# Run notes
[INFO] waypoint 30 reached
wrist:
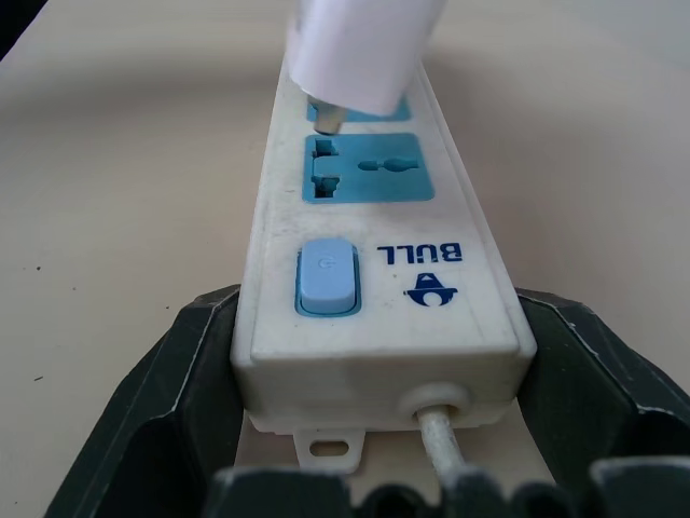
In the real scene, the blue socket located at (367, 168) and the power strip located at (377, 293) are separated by 45 mm, point to point.
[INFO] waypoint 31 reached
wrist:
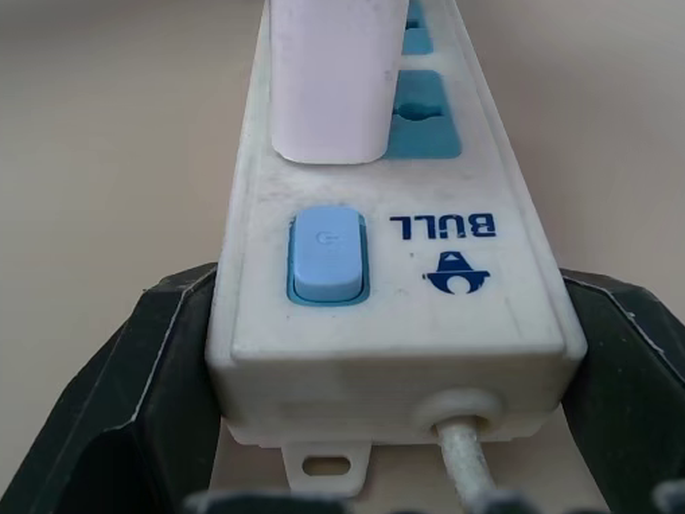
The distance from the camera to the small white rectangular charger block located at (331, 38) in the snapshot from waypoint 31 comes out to 79 mm.
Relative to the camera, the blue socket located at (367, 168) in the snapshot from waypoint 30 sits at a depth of 114 mm.
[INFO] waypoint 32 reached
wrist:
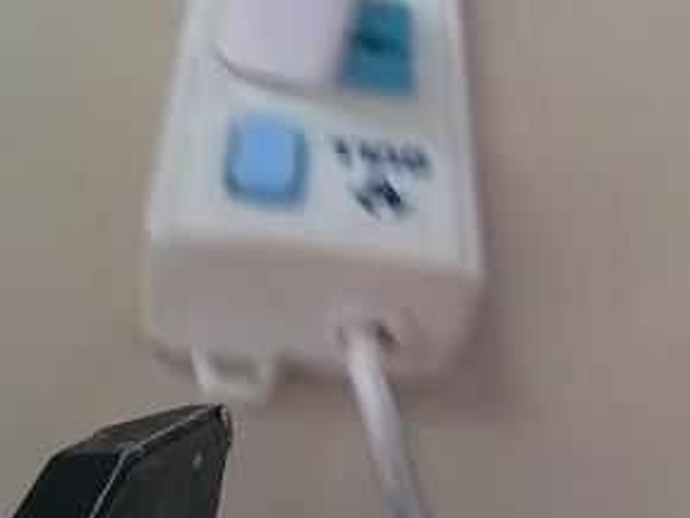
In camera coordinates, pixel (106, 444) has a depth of 81 mm.
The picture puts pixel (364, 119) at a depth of 192 mm.
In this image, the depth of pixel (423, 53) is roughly 212 mm.
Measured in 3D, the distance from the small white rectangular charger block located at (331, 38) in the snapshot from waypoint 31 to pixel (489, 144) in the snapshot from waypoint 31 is 40 mm.
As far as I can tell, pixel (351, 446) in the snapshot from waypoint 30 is 93 mm from the camera.
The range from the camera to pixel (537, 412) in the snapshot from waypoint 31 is 85 mm.
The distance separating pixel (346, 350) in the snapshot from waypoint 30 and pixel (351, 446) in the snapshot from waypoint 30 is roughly 32 mm.
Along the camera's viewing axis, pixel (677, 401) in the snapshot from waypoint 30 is 59 mm out.
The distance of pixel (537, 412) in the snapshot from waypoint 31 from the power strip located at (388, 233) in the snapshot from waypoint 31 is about 37 mm.
